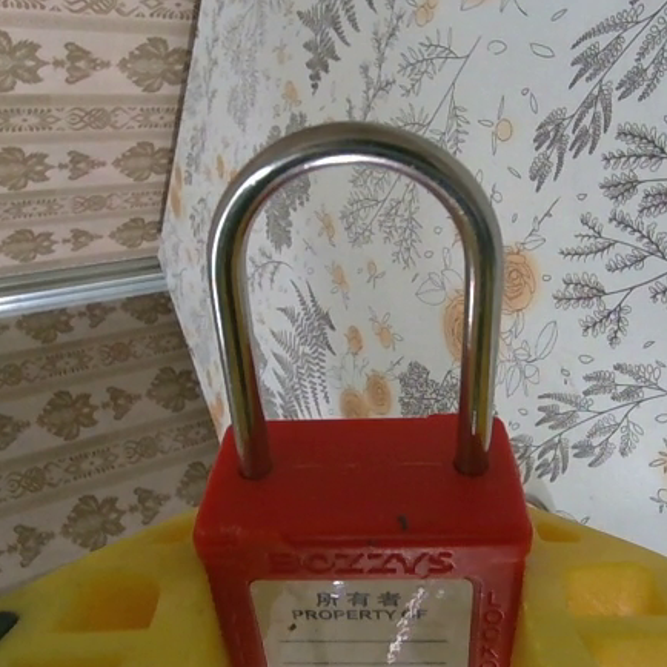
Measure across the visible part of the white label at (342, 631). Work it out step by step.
Real span ≈ 2.7 cm
Edge pixels: (260, 631), (471, 631)
Span in pixels = 471 − 260 = 211 px
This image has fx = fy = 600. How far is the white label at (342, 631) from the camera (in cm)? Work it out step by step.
Distance from the camera = focal length × real span / span in pixels = 600 × 2.7 / 211 = 7.7 cm
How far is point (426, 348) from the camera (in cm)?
33.2
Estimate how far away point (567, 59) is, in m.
0.22
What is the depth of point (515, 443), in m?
0.29
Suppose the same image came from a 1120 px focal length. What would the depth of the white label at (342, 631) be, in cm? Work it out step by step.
Distance from the camera = focal length × real span / span in pixels = 1120 × 2.7 / 211 = 14.3 cm
